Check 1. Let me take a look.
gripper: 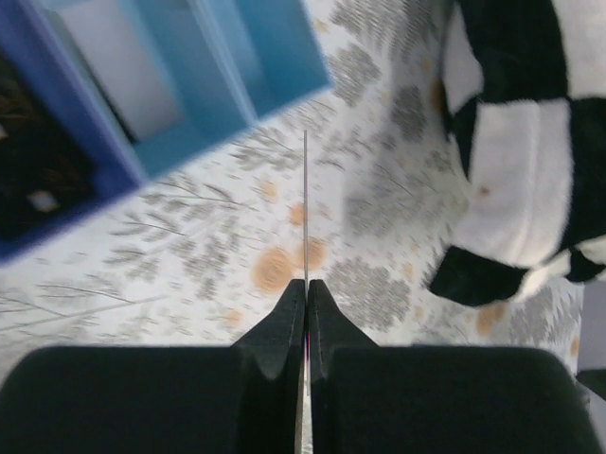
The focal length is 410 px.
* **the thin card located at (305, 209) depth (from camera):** 36.5 centimeters
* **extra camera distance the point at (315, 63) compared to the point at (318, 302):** 15.7 centimeters
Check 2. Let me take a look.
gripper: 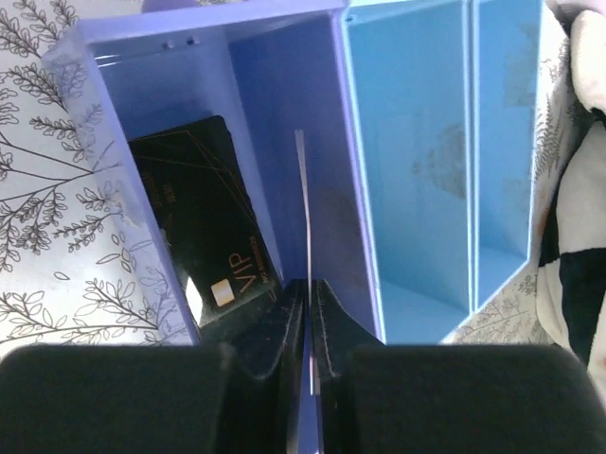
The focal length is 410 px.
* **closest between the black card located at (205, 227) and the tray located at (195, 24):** the tray
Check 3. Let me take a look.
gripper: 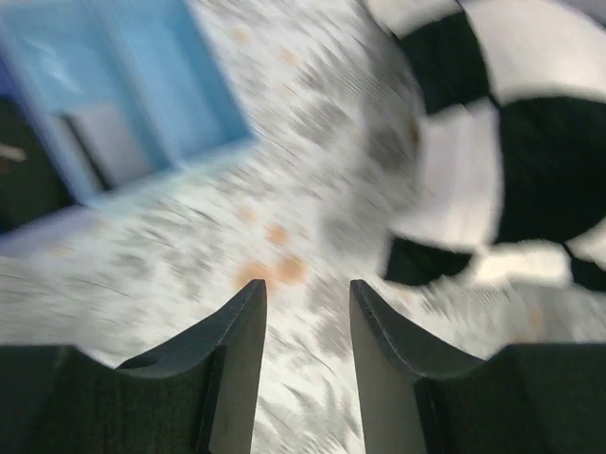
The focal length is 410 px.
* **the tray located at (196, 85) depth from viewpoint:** 41.5 centimeters
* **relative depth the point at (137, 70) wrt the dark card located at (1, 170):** 6.2 centimeters
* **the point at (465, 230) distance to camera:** 32.9 centimeters
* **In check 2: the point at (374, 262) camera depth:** 15.4 centimeters
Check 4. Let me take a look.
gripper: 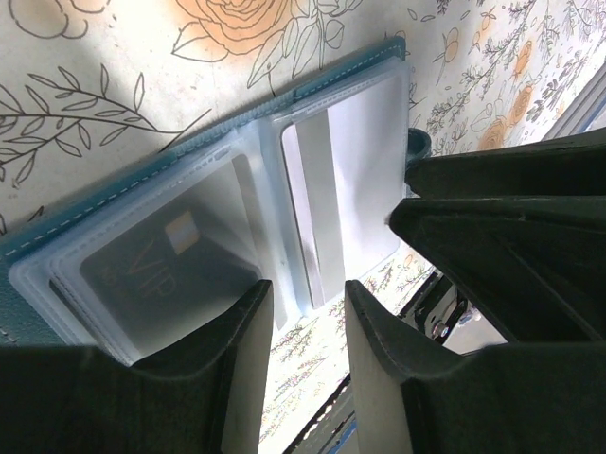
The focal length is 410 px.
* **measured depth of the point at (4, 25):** 7.8 centimeters
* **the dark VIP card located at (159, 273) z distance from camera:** 11.2 centimeters
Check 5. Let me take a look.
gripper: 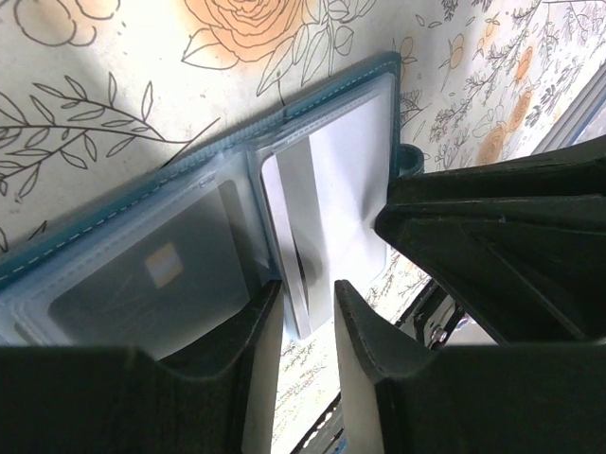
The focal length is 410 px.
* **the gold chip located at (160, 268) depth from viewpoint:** 10.8 centimeters
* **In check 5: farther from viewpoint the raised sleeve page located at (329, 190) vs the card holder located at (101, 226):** the raised sleeve page
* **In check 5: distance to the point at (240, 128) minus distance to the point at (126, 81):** 2.7 centimeters
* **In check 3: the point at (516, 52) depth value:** 37.6 centimeters
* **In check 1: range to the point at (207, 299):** 31.7 centimeters
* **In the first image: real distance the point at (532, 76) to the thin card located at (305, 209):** 22.5 centimeters
